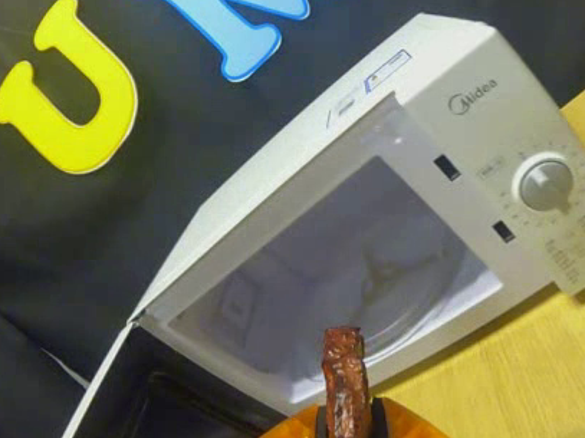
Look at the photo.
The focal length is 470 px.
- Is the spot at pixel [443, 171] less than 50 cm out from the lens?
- Yes.
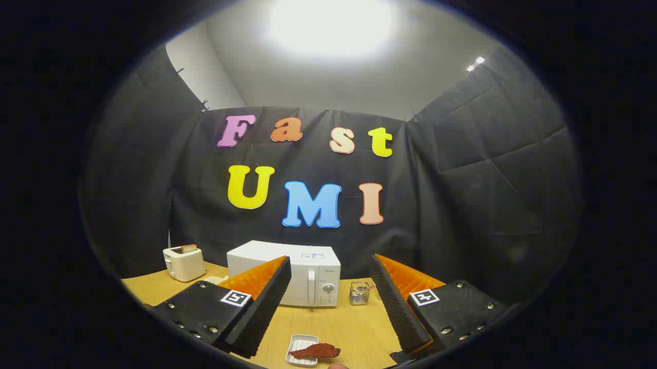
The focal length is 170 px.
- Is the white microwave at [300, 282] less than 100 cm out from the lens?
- Yes.
